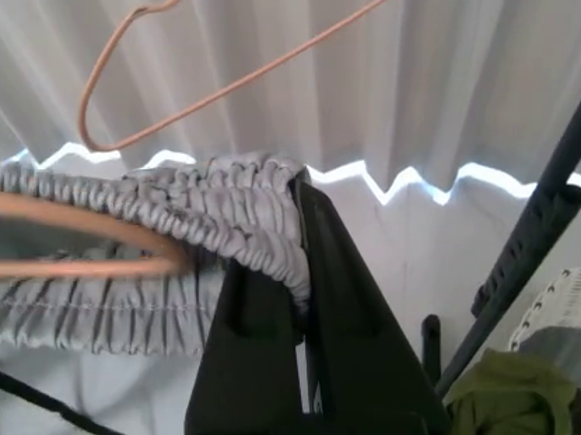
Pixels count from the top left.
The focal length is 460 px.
Say whether the surface at 368,125 sits closer to the lens than the surface at 38,158 does.
1. No 2. Yes
2.
Is distance camera to the surface at 286,14 smaller than 30 inches?
1. No 2. Yes
1.
For this image, determine the depth of the surface at 279,11.
1. 98.2 inches 2. 40.0 inches 3. 62.7 inches
2.
Please tell me whether the surface at 508,0 or the surface at 431,141 is farther from the camera.
1. the surface at 508,0 2. the surface at 431,141
2.
distance camera the surface at 412,34
1. 25.8 inches 2. 38.7 inches 3. 87.4 inches 4. 58.2 inches
2.
Now find how far the surface at 508,0 is from the surface at 431,141.
1. 15.5 inches 2. 29.2 inches 3. 8.3 inches
1.
